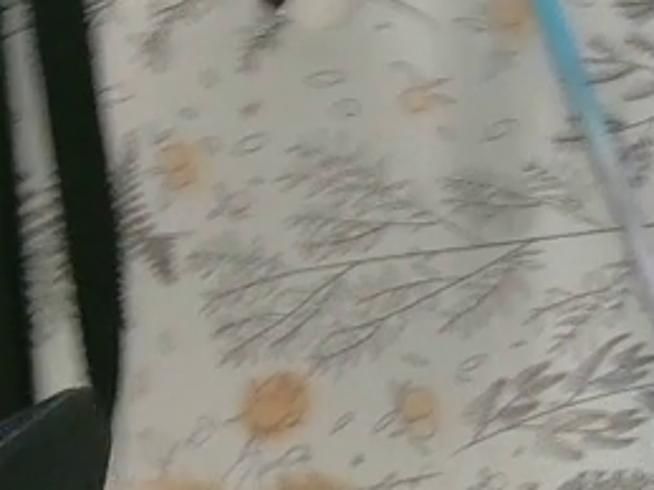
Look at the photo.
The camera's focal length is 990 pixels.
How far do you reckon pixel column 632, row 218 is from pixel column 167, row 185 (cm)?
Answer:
About 15.0 centimetres.
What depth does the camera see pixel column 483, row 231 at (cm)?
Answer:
About 31.8 centimetres.
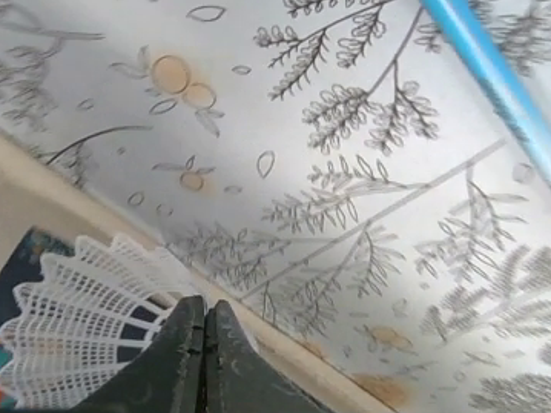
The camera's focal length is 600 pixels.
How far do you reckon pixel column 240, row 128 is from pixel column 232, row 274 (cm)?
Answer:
About 7.7 centimetres.
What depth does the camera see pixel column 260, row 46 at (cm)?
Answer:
About 15.3 centimetres.
